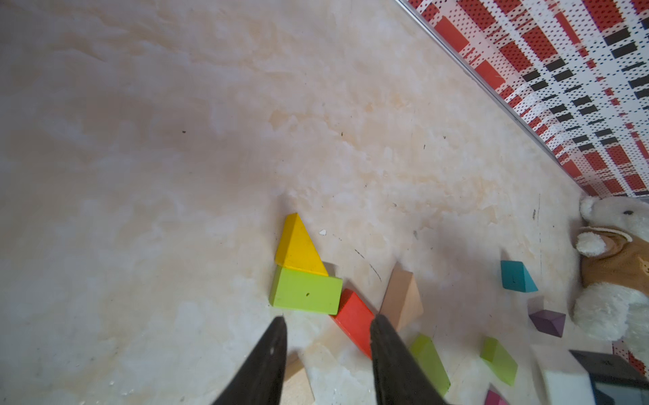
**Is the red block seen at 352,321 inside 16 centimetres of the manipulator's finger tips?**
yes

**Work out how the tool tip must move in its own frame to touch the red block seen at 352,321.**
right 2.3 centimetres, down 9.9 centimetres and forward 7.8 centimetres

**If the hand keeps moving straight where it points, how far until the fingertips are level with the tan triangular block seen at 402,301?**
approximately 9.9 centimetres

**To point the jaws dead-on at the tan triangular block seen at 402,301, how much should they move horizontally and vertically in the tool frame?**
right 7.5 centimetres and down 10.0 centimetres

